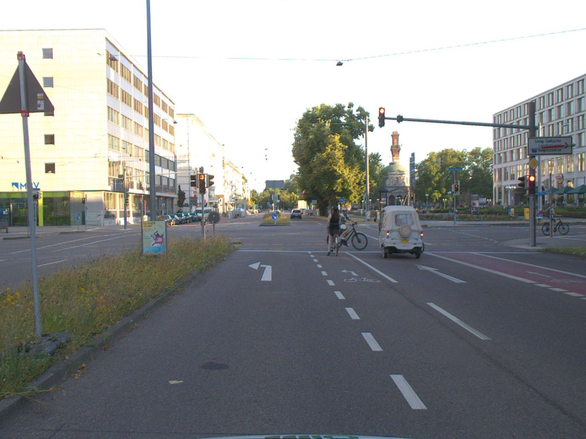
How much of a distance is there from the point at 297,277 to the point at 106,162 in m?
62.3

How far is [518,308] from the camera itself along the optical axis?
971cm

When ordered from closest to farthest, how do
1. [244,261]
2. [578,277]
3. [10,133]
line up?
[578,277], [244,261], [10,133]

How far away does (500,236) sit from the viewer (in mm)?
34853

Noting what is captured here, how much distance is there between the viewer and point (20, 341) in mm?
5472

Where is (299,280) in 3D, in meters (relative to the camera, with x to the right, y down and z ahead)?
(0.13, 1.30, 13.27)

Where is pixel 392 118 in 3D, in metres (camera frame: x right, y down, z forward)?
(4.53, -4.39, 27.13)

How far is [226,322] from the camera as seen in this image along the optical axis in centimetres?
818

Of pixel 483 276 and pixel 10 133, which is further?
pixel 10 133

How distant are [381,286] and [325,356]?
6.25 meters

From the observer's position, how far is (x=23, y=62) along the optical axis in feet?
19.0

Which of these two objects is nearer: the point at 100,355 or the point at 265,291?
the point at 100,355

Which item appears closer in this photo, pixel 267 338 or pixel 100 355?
pixel 100 355

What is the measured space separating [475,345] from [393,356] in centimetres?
124

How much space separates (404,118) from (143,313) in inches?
823

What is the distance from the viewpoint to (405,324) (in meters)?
8.17

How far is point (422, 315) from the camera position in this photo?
29.3 feet

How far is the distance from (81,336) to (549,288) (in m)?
9.66

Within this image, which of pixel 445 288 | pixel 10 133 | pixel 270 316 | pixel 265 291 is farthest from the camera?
pixel 10 133

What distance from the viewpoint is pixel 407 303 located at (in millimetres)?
9977

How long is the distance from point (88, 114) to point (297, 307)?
67.9 metres

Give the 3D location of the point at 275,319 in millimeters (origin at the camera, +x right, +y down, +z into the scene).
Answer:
(-249, 1356, 8435)

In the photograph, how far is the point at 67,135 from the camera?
234ft
